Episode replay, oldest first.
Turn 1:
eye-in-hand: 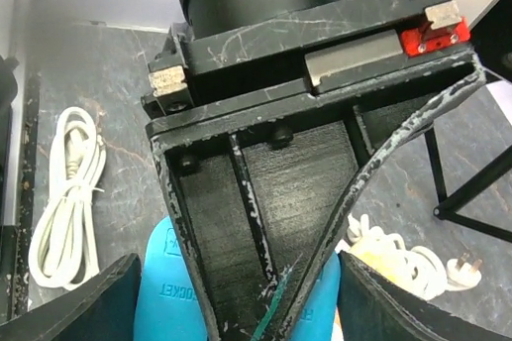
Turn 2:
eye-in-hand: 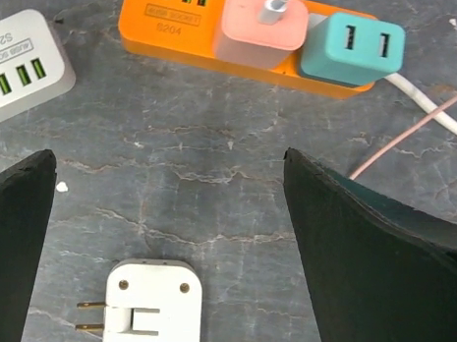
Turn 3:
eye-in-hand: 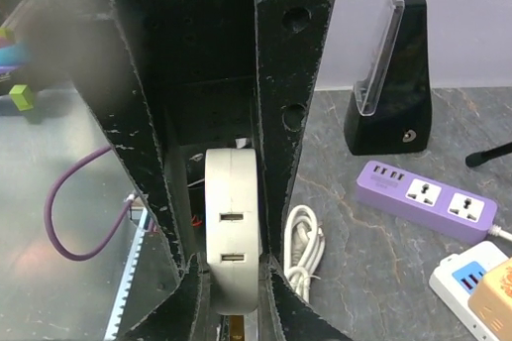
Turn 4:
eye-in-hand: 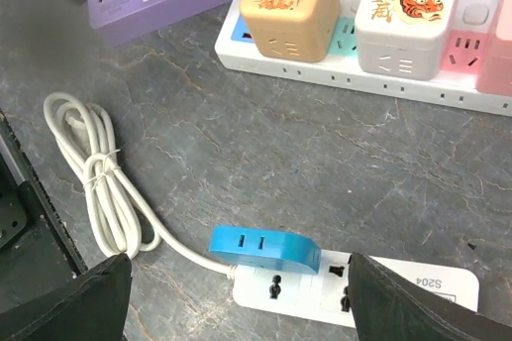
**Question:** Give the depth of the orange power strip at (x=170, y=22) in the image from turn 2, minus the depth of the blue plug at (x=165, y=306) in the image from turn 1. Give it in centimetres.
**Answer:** 12.1

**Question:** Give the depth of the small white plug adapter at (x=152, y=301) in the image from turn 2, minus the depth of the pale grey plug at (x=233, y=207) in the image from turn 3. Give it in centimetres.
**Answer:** 11.2

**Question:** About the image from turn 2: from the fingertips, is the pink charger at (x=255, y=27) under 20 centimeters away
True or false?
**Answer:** True.

